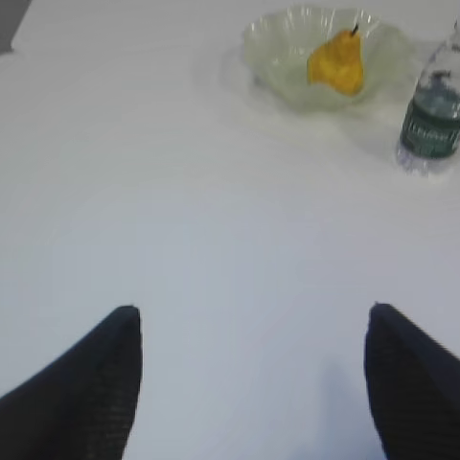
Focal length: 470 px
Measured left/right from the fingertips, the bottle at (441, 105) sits 17.7cm to the right.
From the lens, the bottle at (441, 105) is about 43.9cm away.
